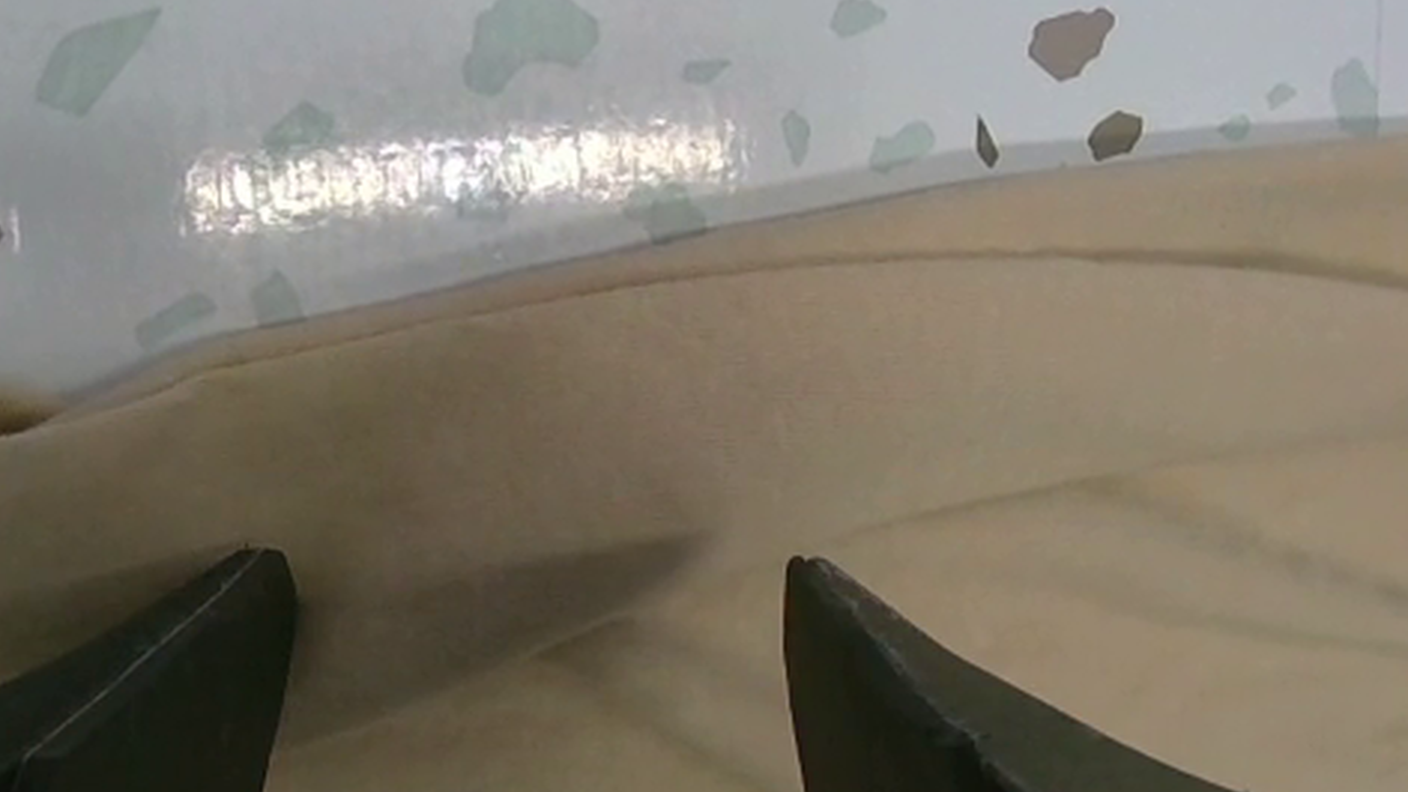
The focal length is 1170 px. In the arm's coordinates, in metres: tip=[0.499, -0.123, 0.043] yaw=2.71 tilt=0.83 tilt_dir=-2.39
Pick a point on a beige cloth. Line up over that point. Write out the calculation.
Beige cloth: pixel (1173, 434)
Going straight down, the gripper lands at: (489, 547)
Error right in the picture ≈ 0.135 m
Error up in the picture ≈ 0.009 m
Picture right, in the arm's axes = (cos(yaw), sin(yaw)) = (cos(2.71), sin(2.71)) = (-0.908, 0.418)
Picture up, in the arm's axes = (-sin(yaw), cos(yaw)) = (-0.418, -0.908)
Move = error right · picture right + error up · picture up = 0.135 · (-0.908, 0.418) + 0.009 · (-0.418, -0.908) = (-0.126, 0.048) m
Target = tip + move = (0.499, -0.123) + (-0.126, 0.048) = (0.373, -0.075) m
Distance to move = √((-0.126)² + 0.048²) = 0.135 m
Lined up to begin with (within 0.02 m)? 0.135 ≥ 0.02, so no
